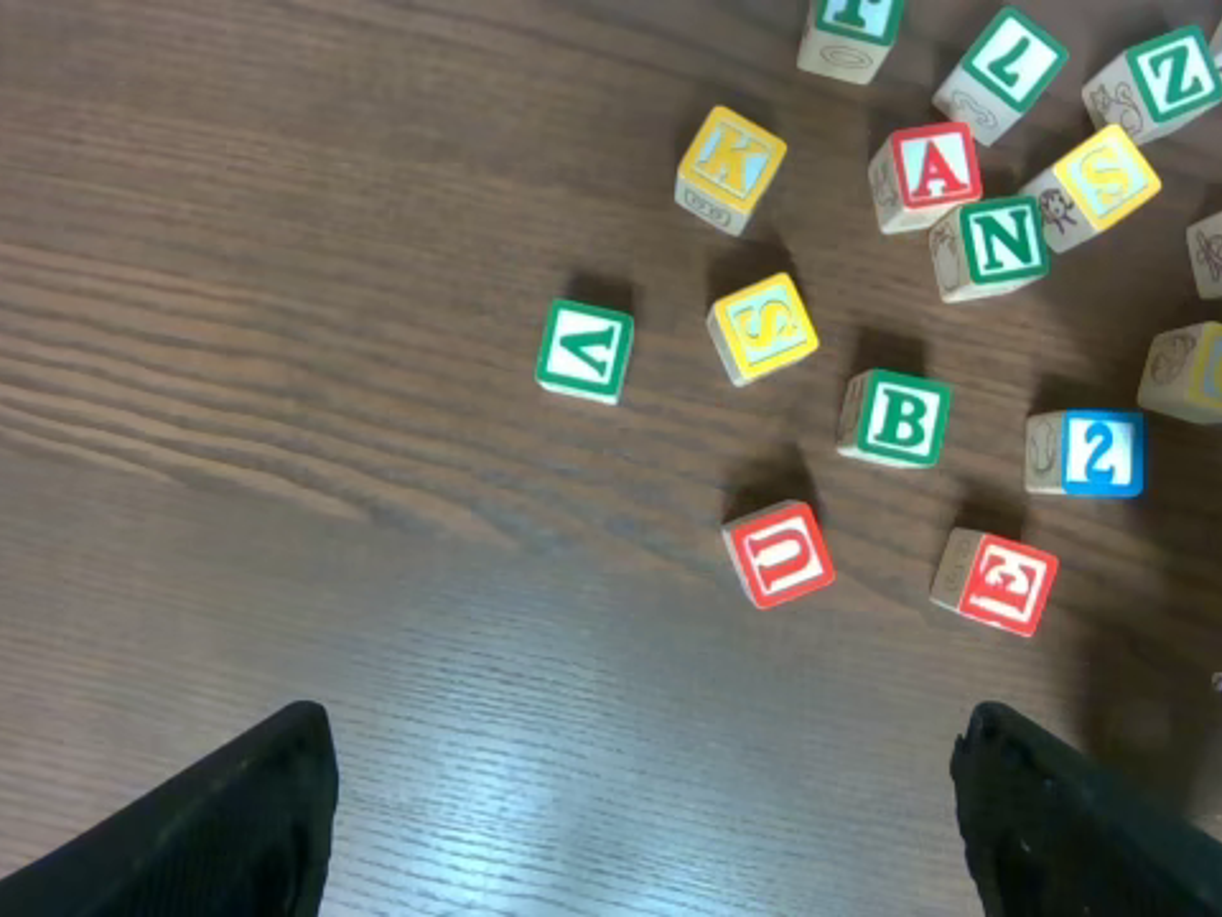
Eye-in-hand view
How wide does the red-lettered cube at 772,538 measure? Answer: 3.2 cm
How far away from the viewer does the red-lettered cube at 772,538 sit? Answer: 29.3 cm
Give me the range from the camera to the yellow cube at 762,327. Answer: 29.4 cm
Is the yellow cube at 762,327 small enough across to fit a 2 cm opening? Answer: no
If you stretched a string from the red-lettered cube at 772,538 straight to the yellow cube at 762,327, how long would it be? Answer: 7.5 cm
